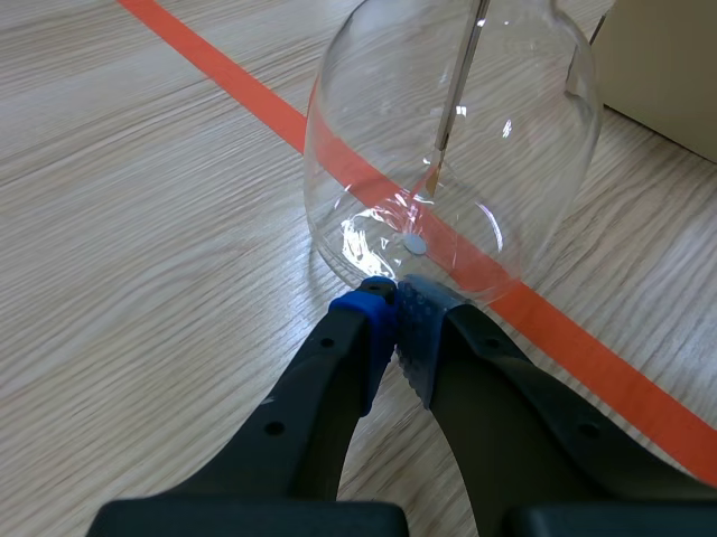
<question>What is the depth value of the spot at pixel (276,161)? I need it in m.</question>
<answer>0.213 m.</answer>
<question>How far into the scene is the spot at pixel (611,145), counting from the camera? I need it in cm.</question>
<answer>23.2 cm.</answer>
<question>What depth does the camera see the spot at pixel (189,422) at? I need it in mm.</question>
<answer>142 mm.</answer>
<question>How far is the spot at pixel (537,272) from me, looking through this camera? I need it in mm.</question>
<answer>183 mm.</answer>
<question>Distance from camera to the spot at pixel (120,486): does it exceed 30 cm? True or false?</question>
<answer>False.</answer>
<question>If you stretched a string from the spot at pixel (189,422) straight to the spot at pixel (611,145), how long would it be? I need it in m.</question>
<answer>0.239 m.</answer>
